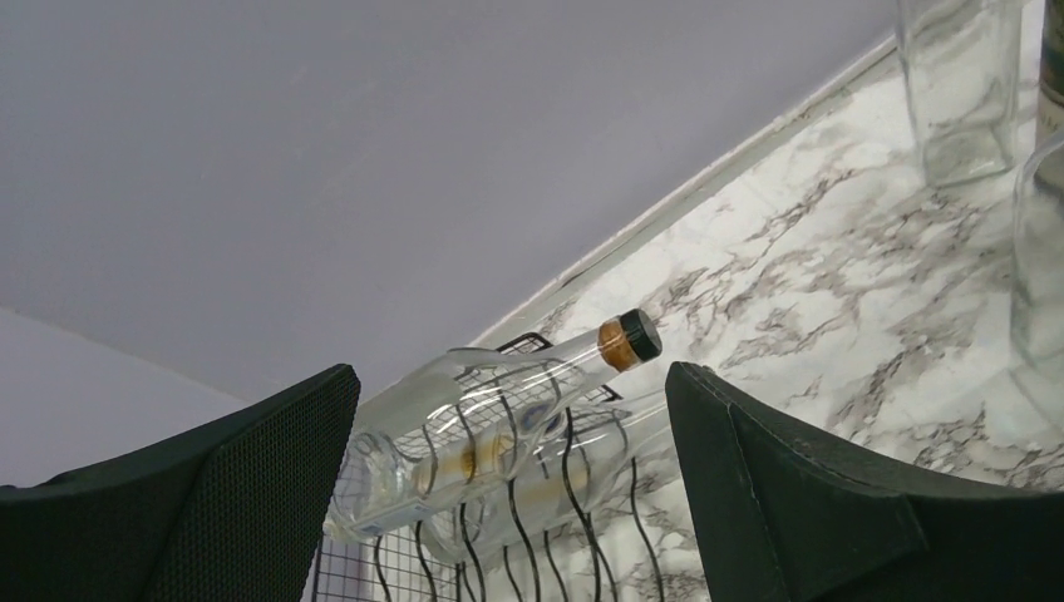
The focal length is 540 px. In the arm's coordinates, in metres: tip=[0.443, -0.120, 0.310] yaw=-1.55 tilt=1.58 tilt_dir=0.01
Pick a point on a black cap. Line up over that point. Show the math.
Black cap: at (640, 332)
Where the gripper would land: (788, 588)
Error right in the image ≈ -0.004 m
Error up in the image ≈ 0.089 m
Image right, in the arm's axes = (cos(yaw), sin(yaw)) = (cos(-1.55), sin(-1.55)) = (0.021, -1.000)
Image up, in the arm's axes = (-sin(yaw), cos(yaw)) = (1.000, 0.021)
Move = error right × image right + error up × image up = -0.004 × (0.021, -1.000) + 0.089 × (1.000, 0.021) = (0.089, 0.006) m
New position = tip + move = (0.443, -0.120) + (0.089, 0.006) = (0.532, -0.114) m
Distance to move = √(0.089² + 0.006²) = 0.089 m
Lined up already (within 0.02 m)? 0.089 ≥ 0.02, so no
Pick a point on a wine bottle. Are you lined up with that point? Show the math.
Wine bottle: at (448, 432)
Where the gripper would land: (788, 588)
Error right in the image ≈ -0.162 m
Error up in the image ≈ 0.093 m
Image right, in the arm's axes = (cos(yaw), sin(yaw)) = (cos(-1.55), sin(-1.55)) = (0.021, -1.000)
Image up, in the arm's axes = (-sin(yaw), cos(yaw)) = (1.000, 0.021)
Move = error right × image right + error up × image up = -0.162 × (0.021, -1.000) + 0.093 × (1.000, 0.021) = (0.090, 0.164) m
New position = tip + move = (0.443, -0.120) + (0.090, 0.164) = (0.533, 0.044) m
Distance to move = √(0.090² + 0.164²) = 0.187 m
Lined up (within 0.02 m)? 0.187 ≥ 0.02, so no
